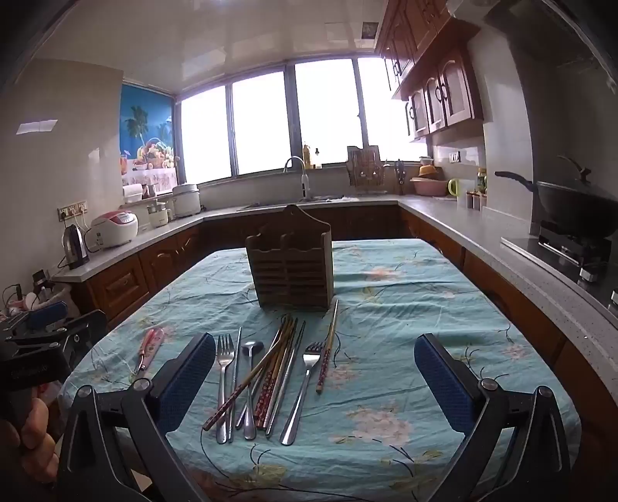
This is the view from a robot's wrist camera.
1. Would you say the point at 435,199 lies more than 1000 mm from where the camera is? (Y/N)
Y
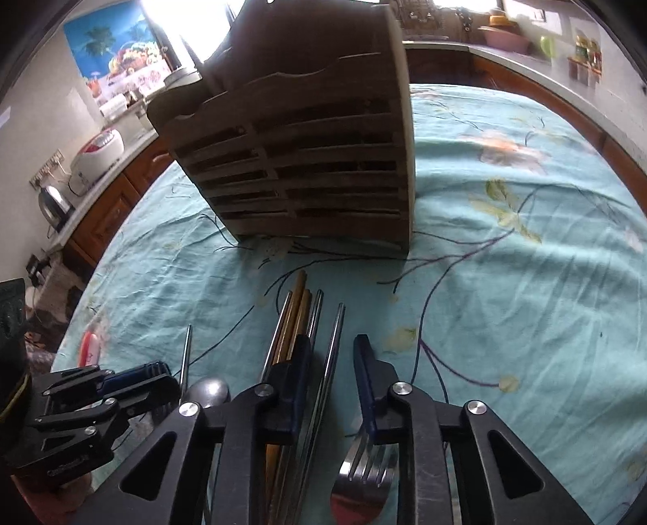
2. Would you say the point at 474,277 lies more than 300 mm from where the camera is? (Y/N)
N
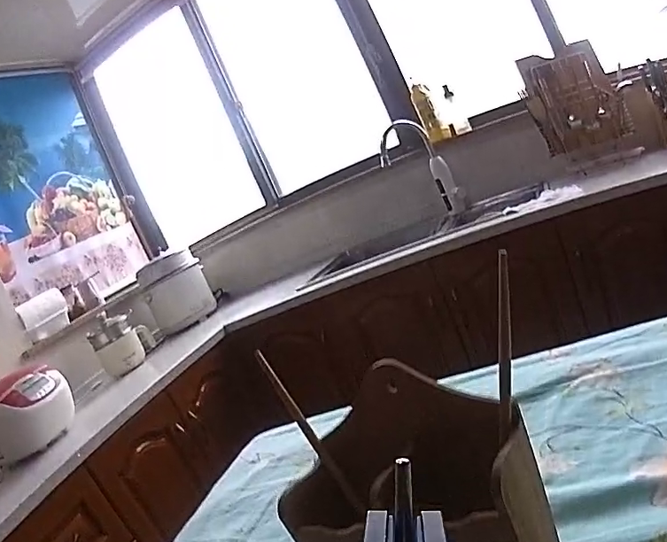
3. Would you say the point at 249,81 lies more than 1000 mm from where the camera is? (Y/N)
Y
